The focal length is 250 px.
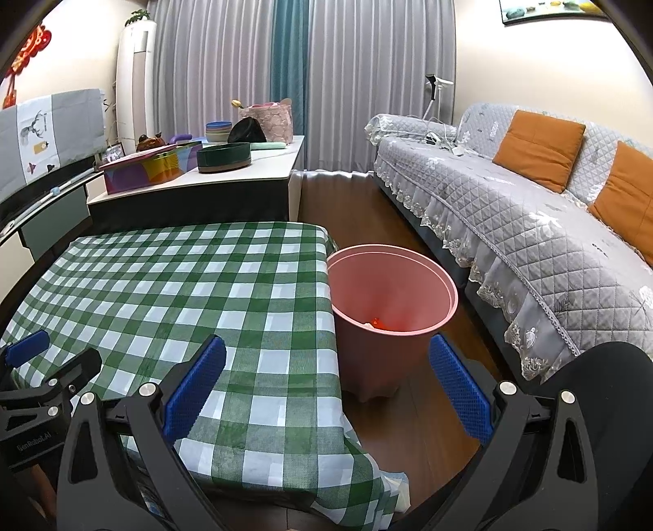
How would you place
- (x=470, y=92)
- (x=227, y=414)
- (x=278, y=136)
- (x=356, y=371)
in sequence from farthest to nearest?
(x=470, y=92)
(x=278, y=136)
(x=356, y=371)
(x=227, y=414)

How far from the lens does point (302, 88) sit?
69.90 inches

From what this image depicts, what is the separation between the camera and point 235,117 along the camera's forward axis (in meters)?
1.913

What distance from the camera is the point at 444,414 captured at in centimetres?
46.0

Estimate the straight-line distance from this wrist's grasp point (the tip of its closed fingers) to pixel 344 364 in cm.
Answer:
31.4

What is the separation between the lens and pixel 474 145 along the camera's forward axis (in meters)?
1.381

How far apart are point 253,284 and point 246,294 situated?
2.3 centimetres

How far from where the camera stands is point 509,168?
92.9 cm

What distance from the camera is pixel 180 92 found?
1651 mm

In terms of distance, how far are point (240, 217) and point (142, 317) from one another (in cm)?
30.2

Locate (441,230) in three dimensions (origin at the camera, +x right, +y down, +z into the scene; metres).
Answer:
(0.414, -0.133, 0.826)

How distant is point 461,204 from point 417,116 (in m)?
1.843

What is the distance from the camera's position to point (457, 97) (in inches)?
67.84

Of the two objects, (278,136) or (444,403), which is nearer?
(444,403)

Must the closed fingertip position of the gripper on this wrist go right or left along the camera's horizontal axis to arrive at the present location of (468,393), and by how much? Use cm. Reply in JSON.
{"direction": "right", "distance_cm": 4.9}

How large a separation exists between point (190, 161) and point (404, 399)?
2.674ft

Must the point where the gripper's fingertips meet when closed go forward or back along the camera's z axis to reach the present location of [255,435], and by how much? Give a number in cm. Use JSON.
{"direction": "forward", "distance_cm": 4.5}

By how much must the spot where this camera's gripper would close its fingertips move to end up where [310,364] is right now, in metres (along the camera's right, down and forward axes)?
(-0.017, 0.061, 0.112)

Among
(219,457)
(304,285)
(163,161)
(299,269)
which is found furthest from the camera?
(163,161)

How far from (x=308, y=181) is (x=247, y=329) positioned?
73.50 inches

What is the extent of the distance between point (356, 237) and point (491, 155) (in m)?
1.064

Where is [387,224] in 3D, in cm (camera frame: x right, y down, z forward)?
(32.8, -23.5, 129.6)

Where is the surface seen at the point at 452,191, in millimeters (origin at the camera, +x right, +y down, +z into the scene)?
(421, -256, 735)

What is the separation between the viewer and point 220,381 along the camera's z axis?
0.708 feet

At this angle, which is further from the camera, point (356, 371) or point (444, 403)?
point (444, 403)

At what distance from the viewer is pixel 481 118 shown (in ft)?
4.223

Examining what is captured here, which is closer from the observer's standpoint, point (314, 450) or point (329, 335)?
point (314, 450)
